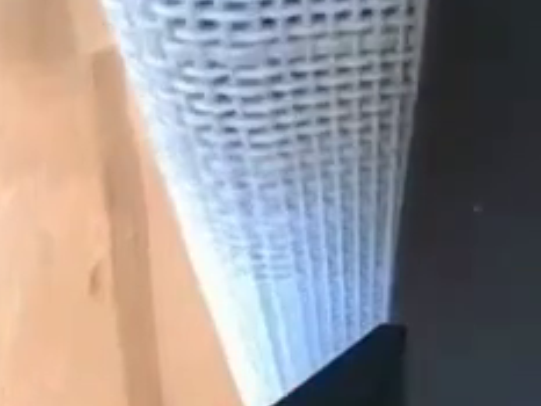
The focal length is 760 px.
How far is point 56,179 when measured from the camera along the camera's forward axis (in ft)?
1.186

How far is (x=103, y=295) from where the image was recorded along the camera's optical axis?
0.316 m

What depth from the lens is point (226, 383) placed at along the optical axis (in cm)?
28.4

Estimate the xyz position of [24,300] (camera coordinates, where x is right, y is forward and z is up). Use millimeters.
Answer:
(-93, 317, -39)

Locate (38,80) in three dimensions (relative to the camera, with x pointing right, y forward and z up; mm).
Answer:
(-111, 412, 60)

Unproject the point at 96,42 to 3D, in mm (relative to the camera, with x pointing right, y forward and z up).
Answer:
(-88, 432, 84)

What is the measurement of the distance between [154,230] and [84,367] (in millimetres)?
69

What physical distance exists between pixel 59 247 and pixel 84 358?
58mm

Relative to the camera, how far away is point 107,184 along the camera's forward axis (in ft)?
1.174

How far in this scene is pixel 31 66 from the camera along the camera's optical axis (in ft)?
1.376

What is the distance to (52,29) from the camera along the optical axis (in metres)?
0.441

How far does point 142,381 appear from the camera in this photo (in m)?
0.288

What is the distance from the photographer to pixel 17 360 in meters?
0.297

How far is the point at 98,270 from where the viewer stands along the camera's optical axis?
32.4 centimetres

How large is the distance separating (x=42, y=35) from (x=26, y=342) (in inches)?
7.73
